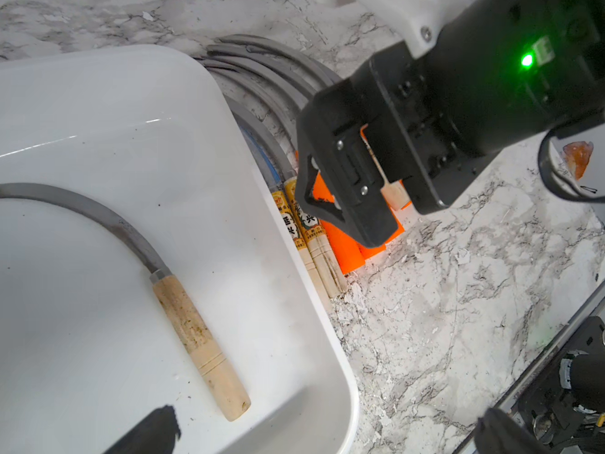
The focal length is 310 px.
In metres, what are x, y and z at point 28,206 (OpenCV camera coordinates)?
(-0.234, -0.016, 0.279)

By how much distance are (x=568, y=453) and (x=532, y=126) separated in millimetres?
462

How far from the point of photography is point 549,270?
426mm

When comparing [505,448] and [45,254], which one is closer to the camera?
[505,448]

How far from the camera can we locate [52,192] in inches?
11.25

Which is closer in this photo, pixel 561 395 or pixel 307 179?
pixel 307 179

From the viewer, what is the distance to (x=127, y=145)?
0.318 meters

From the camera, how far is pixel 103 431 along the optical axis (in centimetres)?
24.4

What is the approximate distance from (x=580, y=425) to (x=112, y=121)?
0.626 meters

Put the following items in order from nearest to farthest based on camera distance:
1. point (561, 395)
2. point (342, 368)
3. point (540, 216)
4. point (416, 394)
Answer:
point (342, 368) < point (416, 394) < point (561, 395) < point (540, 216)

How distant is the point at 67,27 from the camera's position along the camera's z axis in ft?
1.113

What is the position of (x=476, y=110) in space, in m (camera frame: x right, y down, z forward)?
(0.061, -0.038, 0.107)

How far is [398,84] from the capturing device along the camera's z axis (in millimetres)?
119

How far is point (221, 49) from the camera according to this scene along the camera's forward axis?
1.240 ft

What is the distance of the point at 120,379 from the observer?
0.257 meters

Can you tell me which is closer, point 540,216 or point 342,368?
point 342,368

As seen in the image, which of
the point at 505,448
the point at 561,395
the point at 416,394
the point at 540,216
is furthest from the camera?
the point at 540,216

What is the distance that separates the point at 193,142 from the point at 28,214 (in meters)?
0.152

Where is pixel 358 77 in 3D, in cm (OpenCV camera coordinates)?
(2.2, -5.5, 12.3)

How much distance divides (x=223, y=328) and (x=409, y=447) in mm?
226

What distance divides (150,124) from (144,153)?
32 mm

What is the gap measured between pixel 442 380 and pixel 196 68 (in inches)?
15.29

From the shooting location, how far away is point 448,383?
335 millimetres
